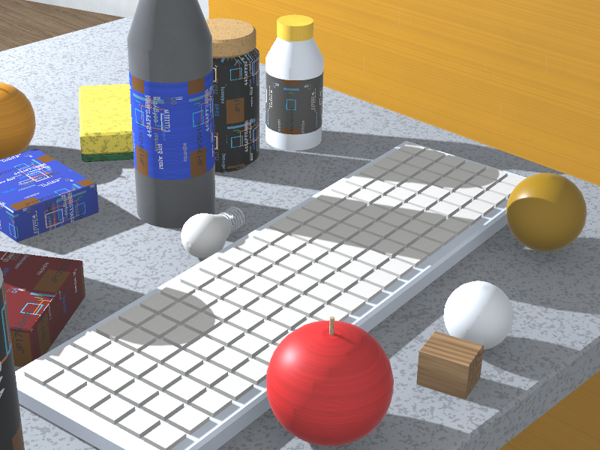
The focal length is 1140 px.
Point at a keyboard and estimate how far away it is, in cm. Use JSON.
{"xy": [259, 294], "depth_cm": 73.9}
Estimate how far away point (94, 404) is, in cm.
63.3
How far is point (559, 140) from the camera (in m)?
1.092
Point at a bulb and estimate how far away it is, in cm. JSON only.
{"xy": [210, 231], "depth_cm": 79.2}
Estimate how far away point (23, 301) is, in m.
0.703
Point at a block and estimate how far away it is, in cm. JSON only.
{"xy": [449, 364], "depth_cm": 66.4}
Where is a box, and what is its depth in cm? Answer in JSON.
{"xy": [41, 195], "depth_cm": 83.7}
